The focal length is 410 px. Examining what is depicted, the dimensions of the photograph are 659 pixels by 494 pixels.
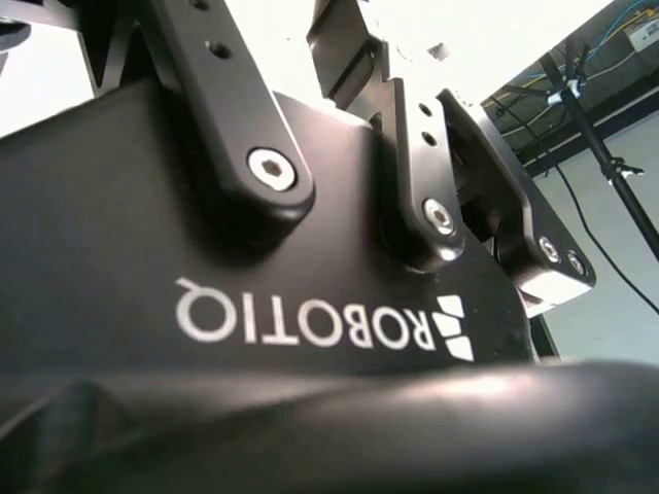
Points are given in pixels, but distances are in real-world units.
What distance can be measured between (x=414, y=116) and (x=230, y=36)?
49 mm

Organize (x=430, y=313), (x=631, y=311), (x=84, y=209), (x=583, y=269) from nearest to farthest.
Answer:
(x=84, y=209), (x=430, y=313), (x=583, y=269), (x=631, y=311)

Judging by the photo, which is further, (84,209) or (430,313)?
(430,313)

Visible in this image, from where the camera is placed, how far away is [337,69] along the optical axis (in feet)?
0.462

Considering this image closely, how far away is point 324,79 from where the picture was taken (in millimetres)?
149

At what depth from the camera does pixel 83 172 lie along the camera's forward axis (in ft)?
0.210

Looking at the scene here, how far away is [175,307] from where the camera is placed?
0.061 metres

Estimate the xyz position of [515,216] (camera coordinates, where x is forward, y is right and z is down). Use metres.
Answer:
(0.120, 0.055, -0.008)

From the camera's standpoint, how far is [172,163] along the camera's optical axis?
0.239 feet

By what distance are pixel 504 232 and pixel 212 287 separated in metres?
0.091

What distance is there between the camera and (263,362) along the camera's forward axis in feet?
0.206

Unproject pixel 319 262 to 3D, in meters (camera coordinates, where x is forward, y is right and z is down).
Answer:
(0.078, -0.001, 0.003)

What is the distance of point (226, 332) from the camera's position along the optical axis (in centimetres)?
6.2

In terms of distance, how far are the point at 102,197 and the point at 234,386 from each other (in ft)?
0.117

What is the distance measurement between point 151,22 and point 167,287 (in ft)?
0.185

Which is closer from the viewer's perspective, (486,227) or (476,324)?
(476,324)

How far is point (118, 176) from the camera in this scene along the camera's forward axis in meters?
0.067

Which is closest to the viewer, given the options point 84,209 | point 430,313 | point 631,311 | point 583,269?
point 84,209

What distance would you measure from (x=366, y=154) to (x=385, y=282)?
1.37 inches

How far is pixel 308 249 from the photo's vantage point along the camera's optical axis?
78 mm

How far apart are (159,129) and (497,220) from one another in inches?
3.89

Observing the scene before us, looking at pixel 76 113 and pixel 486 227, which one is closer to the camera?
pixel 76 113

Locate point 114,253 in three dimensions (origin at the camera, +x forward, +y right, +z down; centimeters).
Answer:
(6.0, -3.2, 0.1)
